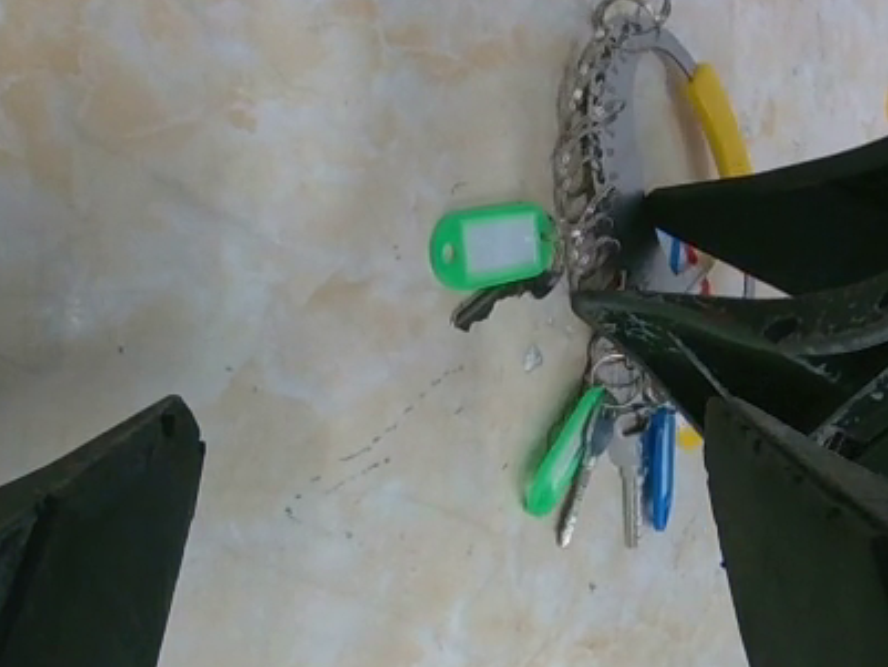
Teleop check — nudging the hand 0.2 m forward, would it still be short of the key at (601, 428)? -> No
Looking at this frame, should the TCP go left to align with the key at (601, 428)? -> No
